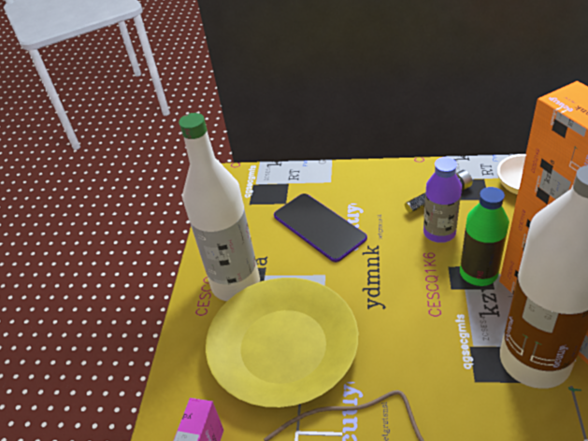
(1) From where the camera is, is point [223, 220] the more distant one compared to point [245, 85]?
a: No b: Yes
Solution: a
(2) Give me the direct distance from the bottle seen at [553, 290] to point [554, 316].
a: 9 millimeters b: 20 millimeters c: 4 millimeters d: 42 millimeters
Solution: d
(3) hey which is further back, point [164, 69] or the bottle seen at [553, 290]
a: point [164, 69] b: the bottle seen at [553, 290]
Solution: a
